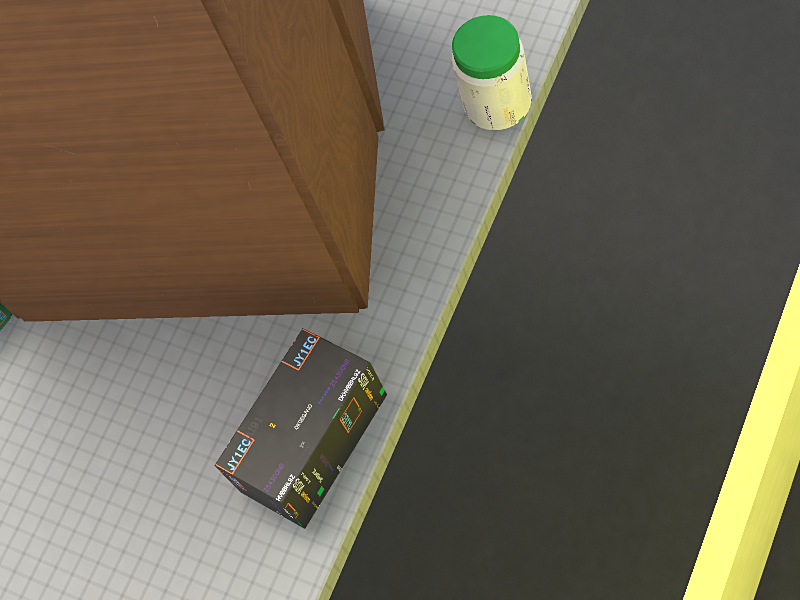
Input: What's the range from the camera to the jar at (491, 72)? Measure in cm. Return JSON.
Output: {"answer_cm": 112.8}
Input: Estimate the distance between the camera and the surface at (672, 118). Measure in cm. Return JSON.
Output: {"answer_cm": 224.6}
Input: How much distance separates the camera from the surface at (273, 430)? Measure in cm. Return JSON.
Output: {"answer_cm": 105.2}
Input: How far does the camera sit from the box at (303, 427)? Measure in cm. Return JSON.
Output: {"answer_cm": 104.8}
